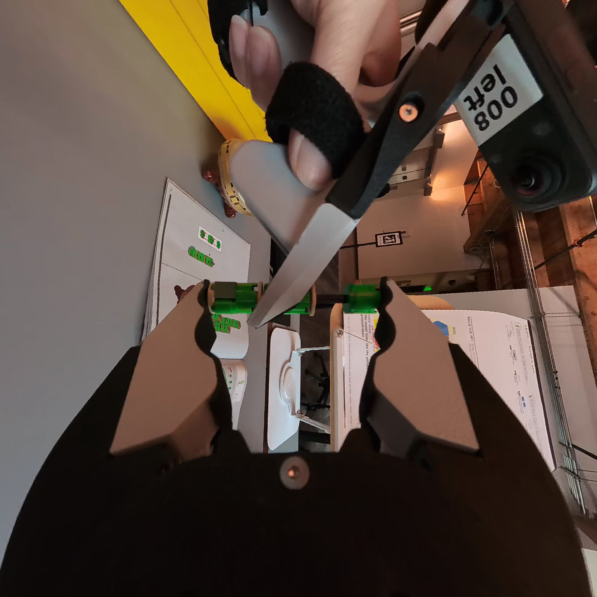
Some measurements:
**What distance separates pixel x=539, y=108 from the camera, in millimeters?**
109 mm.

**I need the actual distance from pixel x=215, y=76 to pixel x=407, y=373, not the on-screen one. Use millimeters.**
385 mm.

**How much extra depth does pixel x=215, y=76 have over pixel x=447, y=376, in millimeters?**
223 mm.

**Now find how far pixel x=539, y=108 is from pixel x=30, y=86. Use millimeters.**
306 mm.

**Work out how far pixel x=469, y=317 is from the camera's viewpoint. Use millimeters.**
452 mm.

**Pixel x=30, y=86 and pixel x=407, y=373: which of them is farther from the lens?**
Pixel x=30, y=86.

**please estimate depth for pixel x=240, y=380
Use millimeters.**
367 mm.

